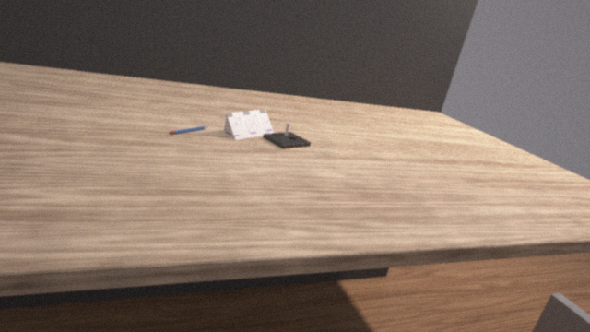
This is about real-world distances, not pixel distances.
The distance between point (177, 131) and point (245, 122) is 165 millimetres.
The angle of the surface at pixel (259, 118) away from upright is 39 degrees.
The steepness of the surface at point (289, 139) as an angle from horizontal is 3 degrees.
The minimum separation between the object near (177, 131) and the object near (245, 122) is 44 millimetres.
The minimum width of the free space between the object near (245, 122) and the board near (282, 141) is 13 millimetres.
